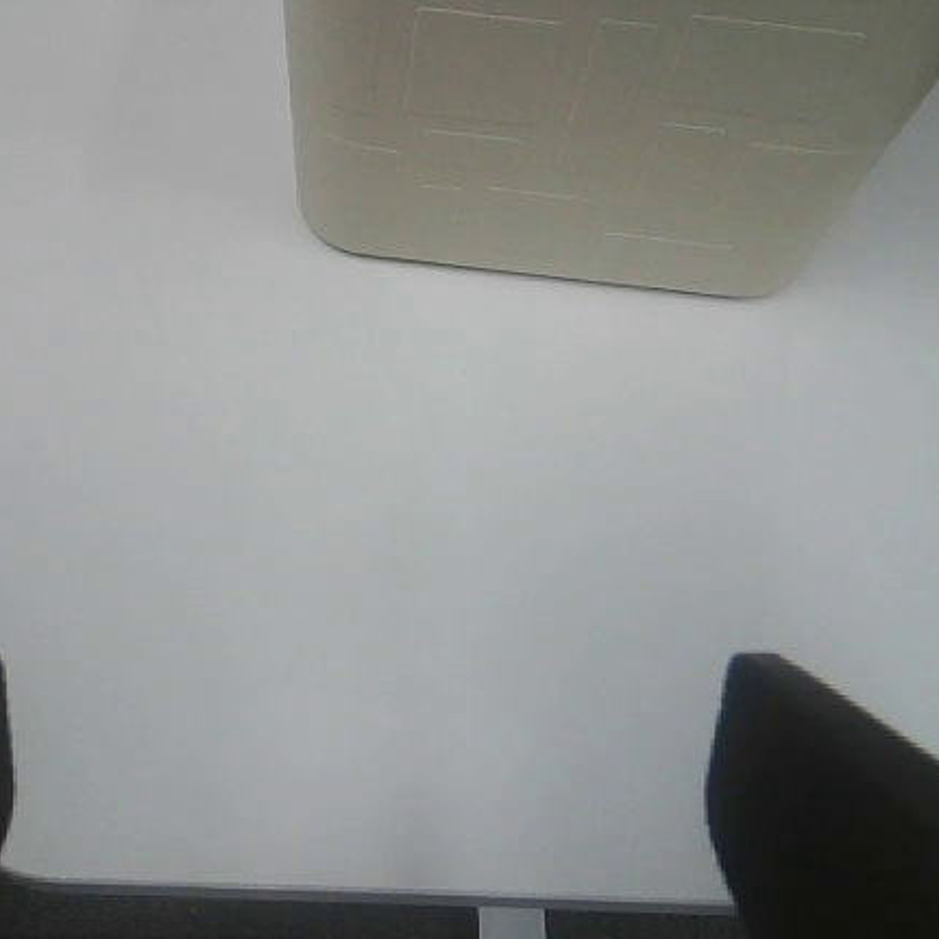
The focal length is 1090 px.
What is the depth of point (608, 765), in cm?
34.6
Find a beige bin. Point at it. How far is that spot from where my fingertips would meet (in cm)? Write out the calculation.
Where the fingertips would meet: at (363, 731), depth ≈ 12.0 cm
Beige bin: at (624, 114), depth ≈ 38.1 cm
Forward = object depth - fingertip depth = 38.1 - 12.0 = 26.1 cm
Right of the fingertips ≈ 9.1 cm
Down from the fingertips ≈ -14.8 cm
Straight-line distance = sqrt(forward^2 + right^2 + down^2) = sqrt(26.1^2 + 9.1^2 + (-14.8)^2) = 31.4 cm
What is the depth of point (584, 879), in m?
0.326
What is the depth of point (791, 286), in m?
0.473
